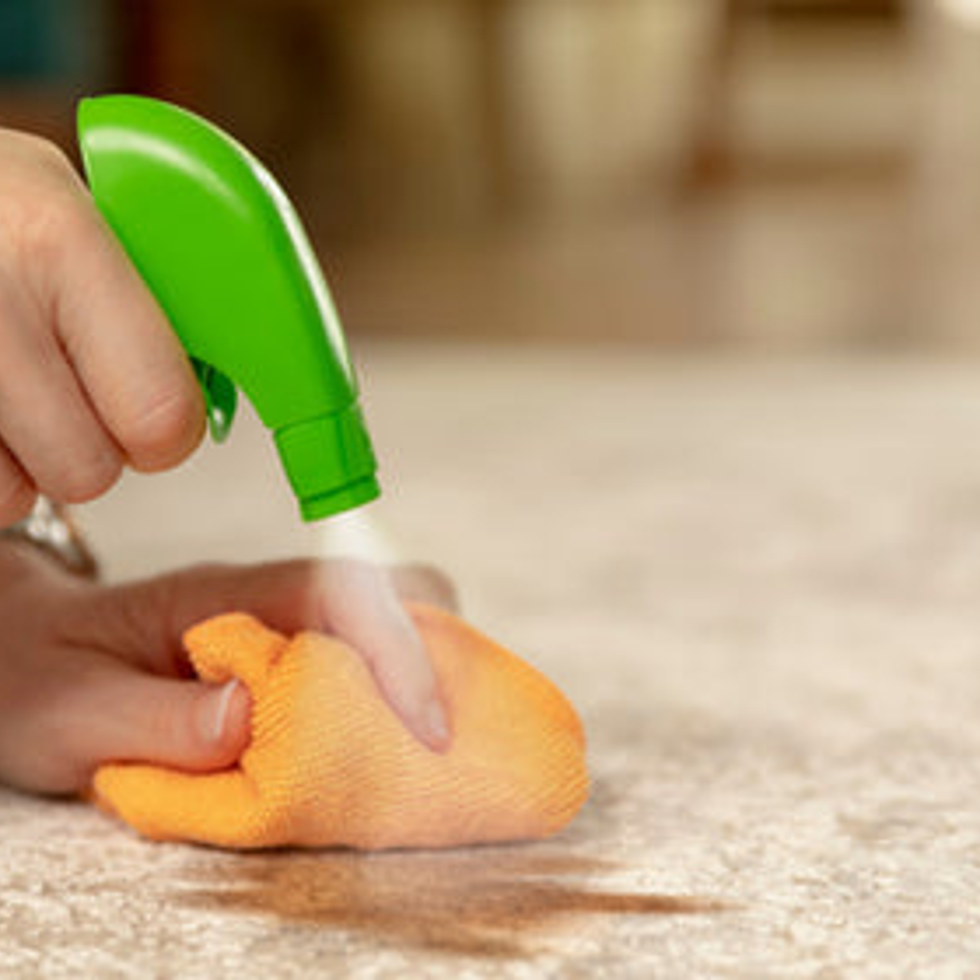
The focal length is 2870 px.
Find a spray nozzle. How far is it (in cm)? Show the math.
Position in the image: (232, 288)
Edge pixels: (117, 96), (362, 502)
Span in pixels = √((362 − 117)² + (502 − 96)²) = 474 px
Physical span ≈ 11.4 cm
Distance from the camera = focal length × physical span / span in pixels = 2870 × 11.4 / 474 = 69.0 cm
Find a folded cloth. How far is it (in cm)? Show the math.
Position in the image: (365, 750)
Edge pixels: (96, 775), (582, 740)
Span in pixels = √((582 − 96)² + (775 − 740)²) = 487 px
Physical span ≈ 12.6 cm
Distance from the camera = focal length × physical span / span in pixels = 2870 × 12.6 / 487 = 74.3 cm
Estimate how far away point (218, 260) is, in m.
0.688
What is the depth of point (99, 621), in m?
0.801
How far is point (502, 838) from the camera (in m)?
0.750
